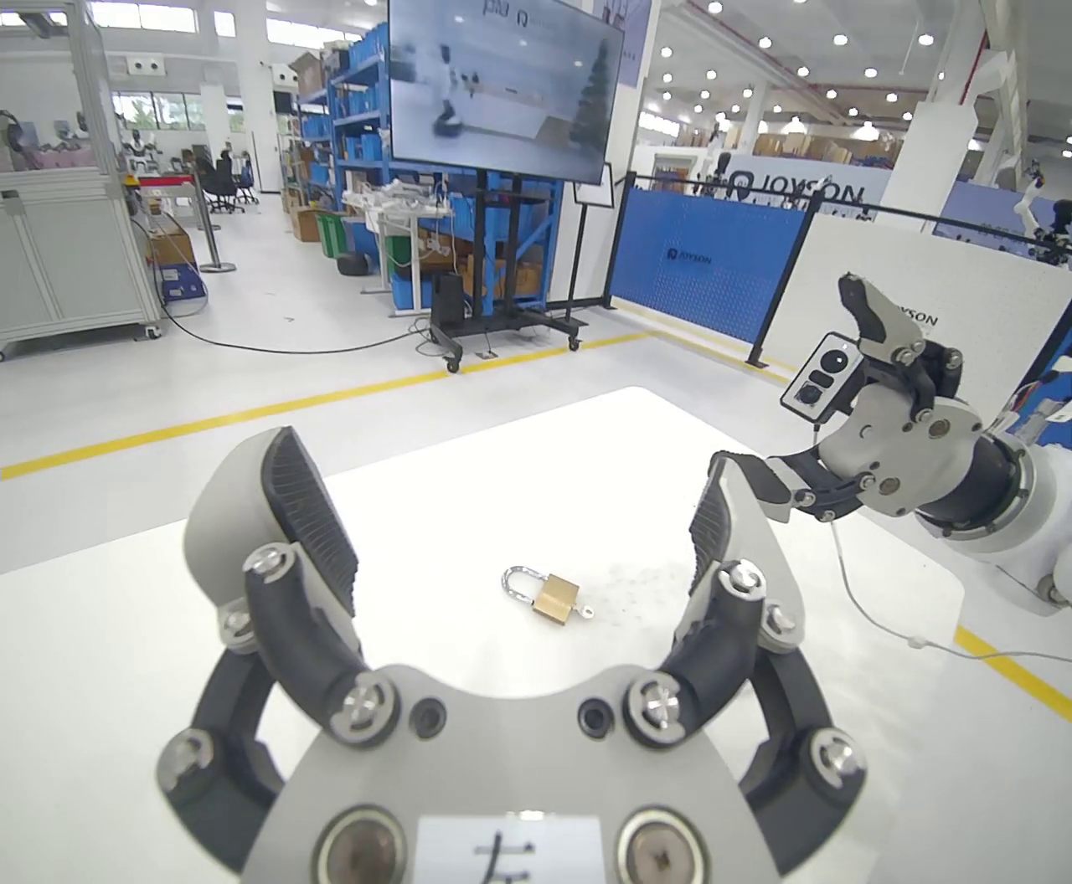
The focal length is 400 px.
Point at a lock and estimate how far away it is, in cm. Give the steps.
Pixel: (556, 599)
Edges: (504, 572), (592, 616)
Apparent size = √((592 − 504)² + (616 − 572)²) = 98 px
Physical size ≈ 9.9 cm
Depth = focal length × physical size / apparent size = 400 × 9.9 / 98 = 40.4 cm
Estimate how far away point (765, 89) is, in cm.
504.4
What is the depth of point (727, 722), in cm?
32.4
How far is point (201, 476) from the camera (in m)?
1.428
